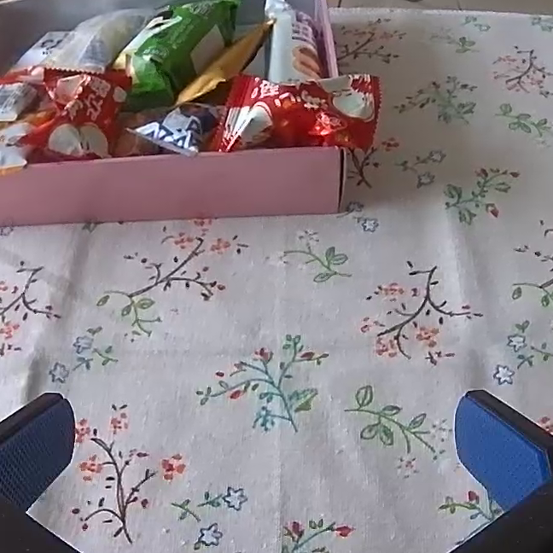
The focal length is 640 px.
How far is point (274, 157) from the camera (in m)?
0.302
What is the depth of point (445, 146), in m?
0.357
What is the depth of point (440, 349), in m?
0.273
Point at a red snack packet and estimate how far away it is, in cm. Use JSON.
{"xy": [314, 113], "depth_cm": 29.2}
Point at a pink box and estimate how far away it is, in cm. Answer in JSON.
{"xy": [253, 183], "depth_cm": 31.4}
